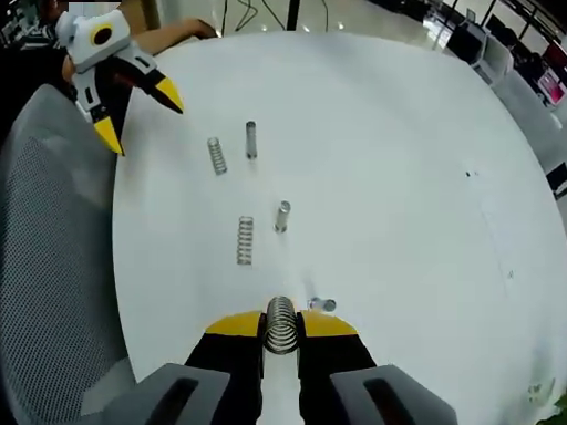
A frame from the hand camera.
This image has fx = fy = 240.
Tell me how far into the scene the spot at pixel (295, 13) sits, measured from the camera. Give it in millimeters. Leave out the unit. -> 623
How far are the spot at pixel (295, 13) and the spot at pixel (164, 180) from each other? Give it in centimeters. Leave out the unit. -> 78.6
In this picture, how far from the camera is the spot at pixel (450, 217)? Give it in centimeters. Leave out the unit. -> 30.2
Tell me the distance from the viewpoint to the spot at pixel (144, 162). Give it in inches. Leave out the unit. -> 11.4
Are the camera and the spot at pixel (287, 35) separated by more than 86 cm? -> No
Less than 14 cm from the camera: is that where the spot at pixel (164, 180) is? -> No
